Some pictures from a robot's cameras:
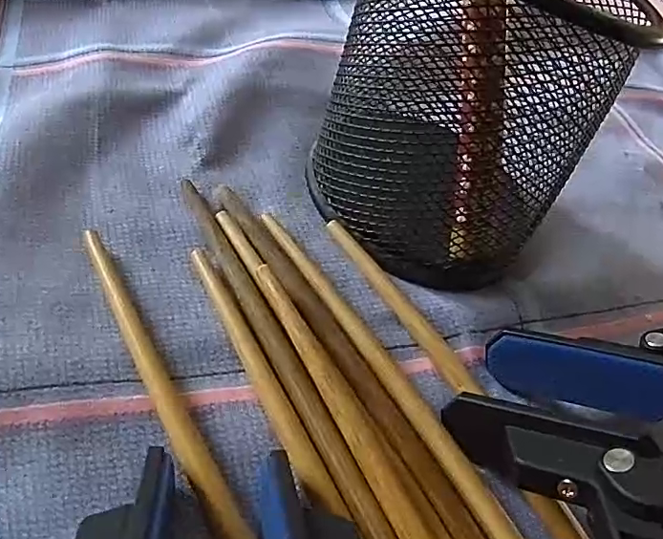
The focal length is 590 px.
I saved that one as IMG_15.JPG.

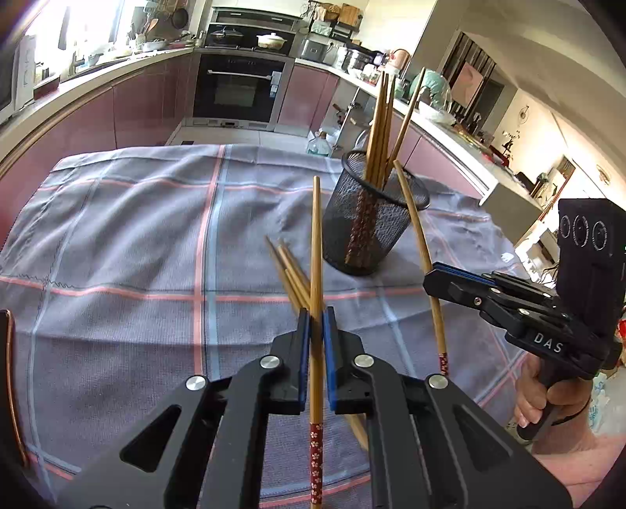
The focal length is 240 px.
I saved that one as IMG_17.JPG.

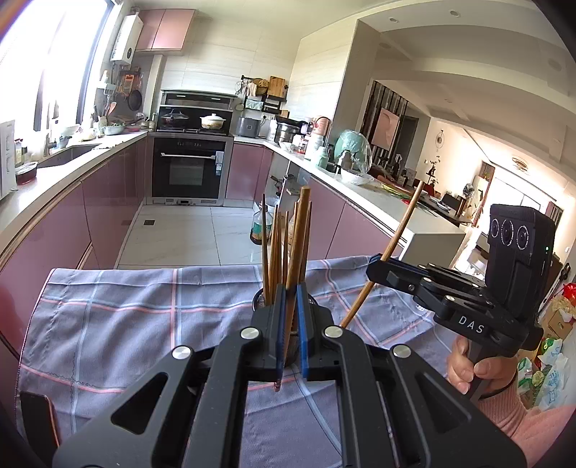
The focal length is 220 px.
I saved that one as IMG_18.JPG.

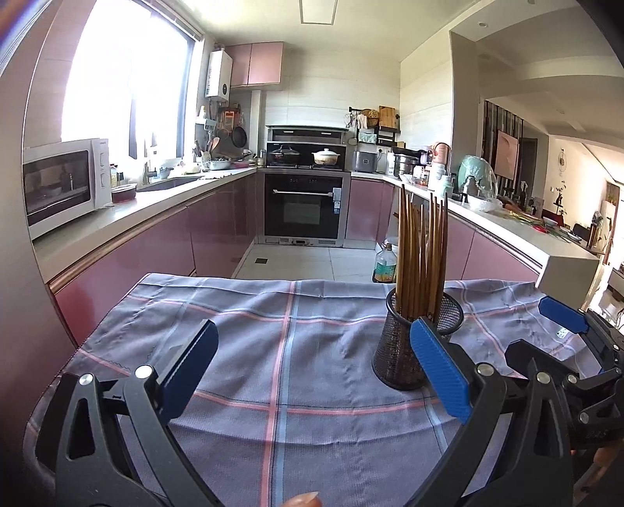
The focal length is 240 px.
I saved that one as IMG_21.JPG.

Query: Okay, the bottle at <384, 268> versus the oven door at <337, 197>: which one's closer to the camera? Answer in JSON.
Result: {"answer": "bottle"}
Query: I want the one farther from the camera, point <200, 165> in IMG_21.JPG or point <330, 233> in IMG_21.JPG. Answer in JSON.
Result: {"answer": "point <330, 233> in IMG_21.JPG"}
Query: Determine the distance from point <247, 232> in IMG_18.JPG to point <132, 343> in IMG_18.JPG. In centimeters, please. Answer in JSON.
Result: {"answer_cm": 178.4}
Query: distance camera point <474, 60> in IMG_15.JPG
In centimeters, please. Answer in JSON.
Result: {"answer_cm": 13.2}
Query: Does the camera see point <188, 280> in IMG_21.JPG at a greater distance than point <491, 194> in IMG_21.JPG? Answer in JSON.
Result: {"answer": false}
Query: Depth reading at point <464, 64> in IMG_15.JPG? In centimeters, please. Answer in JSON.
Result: {"answer_cm": 13.4}
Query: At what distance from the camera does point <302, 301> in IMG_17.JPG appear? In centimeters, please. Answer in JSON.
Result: {"answer_cm": 20.3}
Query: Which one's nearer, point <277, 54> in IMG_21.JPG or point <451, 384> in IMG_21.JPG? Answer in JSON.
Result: {"answer": "point <451, 384> in IMG_21.JPG"}
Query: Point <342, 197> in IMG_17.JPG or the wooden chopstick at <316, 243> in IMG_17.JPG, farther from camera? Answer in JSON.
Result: {"answer": "point <342, 197> in IMG_17.JPG"}
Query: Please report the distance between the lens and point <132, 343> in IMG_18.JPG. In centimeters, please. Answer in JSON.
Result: {"answer_cm": 22.7}
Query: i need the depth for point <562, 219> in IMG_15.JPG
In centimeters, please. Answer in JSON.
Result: {"answer_cm": 22.5}
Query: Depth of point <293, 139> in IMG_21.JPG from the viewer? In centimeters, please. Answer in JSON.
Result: {"answer_cm": 241.5}
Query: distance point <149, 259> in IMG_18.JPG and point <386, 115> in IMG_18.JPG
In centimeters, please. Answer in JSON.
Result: {"answer_cm": 374.9}
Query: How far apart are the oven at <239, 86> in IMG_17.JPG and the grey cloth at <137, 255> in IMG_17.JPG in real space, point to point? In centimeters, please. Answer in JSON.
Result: {"answer_cm": 220.0}
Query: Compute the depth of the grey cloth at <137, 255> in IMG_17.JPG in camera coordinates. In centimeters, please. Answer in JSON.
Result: {"answer_cm": 17.4}
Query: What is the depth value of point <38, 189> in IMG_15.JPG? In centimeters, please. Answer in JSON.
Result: {"answer_cm": 16.2}
